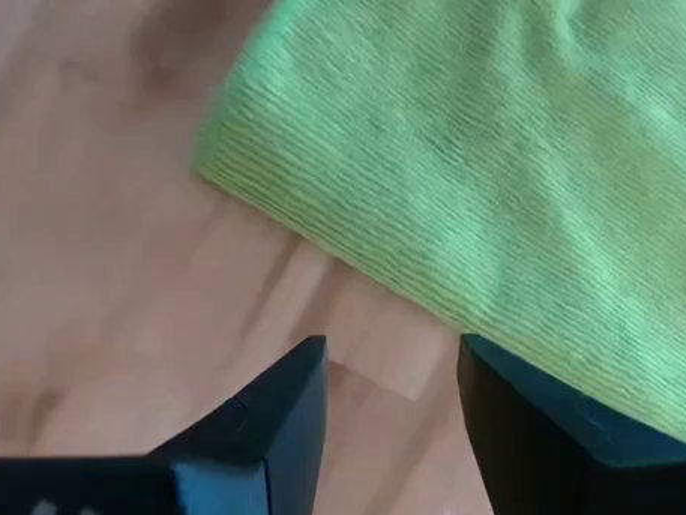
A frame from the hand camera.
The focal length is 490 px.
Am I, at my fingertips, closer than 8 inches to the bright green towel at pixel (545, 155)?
Yes.
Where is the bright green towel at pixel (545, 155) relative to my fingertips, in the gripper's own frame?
Right 2.0 inches / up 1.4 inches / forward 2.4 inches.
